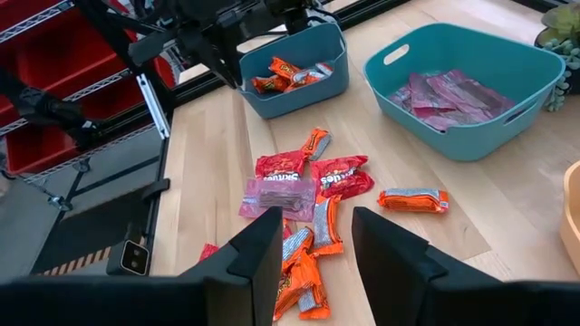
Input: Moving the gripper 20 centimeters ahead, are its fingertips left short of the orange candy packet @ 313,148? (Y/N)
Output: Y
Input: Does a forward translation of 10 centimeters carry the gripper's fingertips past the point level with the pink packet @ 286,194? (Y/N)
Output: N
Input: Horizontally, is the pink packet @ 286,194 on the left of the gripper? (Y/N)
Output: Y
